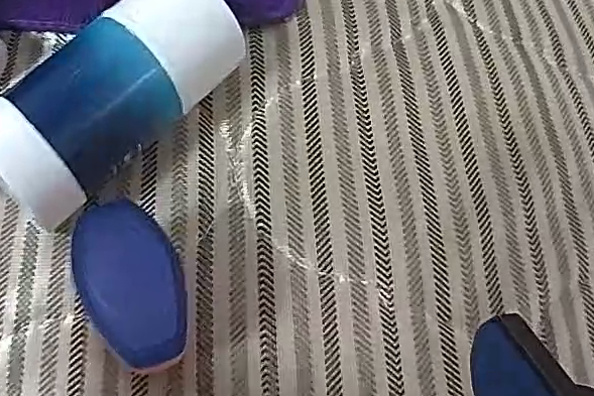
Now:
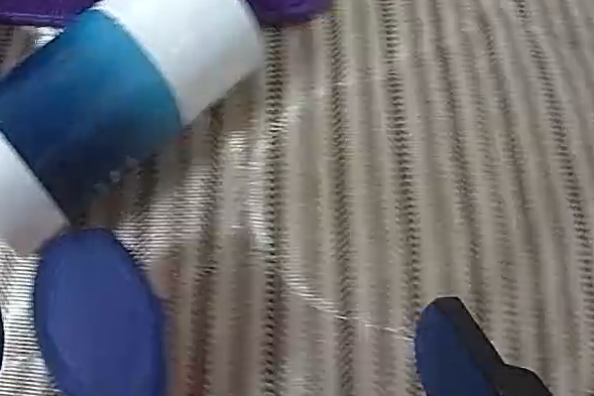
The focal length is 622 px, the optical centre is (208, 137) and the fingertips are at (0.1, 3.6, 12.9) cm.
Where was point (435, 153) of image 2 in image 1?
[397, 134]
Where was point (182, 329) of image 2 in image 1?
[189, 288]
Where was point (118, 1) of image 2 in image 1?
[123, 9]
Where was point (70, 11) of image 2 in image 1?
[77, 18]
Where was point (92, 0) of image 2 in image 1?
[100, 9]
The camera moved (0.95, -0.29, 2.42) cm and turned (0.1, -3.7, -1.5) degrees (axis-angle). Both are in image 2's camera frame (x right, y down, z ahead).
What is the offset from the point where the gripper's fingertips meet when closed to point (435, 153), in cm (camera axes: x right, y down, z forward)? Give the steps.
Same point in image 1: (397, 134)
Lens distortion: small
With the camera's turn undone = (397, 134) rotated by (-0.1, 3.7, 1.5) degrees = (442, 141)
Shift in y = 141 - 153 = -12 px
Pixels from centre = 141 - 137 = 4 px
Depth = (focal length * move down - pixels from centre * move ahead) / shift = (622 * (-0.29) - 4 * 2.42) / (-12) = (-180.38 - 9.68) / (-12) = -190.06 / (-12) = 15.8 cm
Right of the camera ~ 6.0 cm
Down from the camera ~ 0.4 cm
Offset = (right, down, depth) - fingertips = (6.0, 0.4, 15.8) - (0.1, 3.6, 12.9) = (5.9, -3.2, 2.9) cm
Is that point where the fingertips would close? no
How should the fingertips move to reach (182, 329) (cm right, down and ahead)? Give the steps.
Same point in image 1: (189, 288)
Lens distortion: small
With the camera's turn undone = (189, 288) rotated by (-0.1, 3.7, 1.5) degrees = (225, 289)
Shift in x = 225 - 182 = 43 px
Pixels from centre = 225 - 208 = 17 px
Depth = (focal length * move right - pixels from centre * move ahead) / shift = (622 * 0.95 - 17 * 2.42) / 43 = (590.9 - 41.14) / 43 = 549.76 / 43 = 12.8 cm
Right of the camera ~ -0.5 cm
Down from the camera ~ 4.1 cm
Offset = (right, down, depth) - fingertips = (-0.5, 4.1, 12.8) - (0.1, 3.6, 12.9) = (-0.6, 0.5, -0.1) cm
Is that point where the fingertips would close? yes
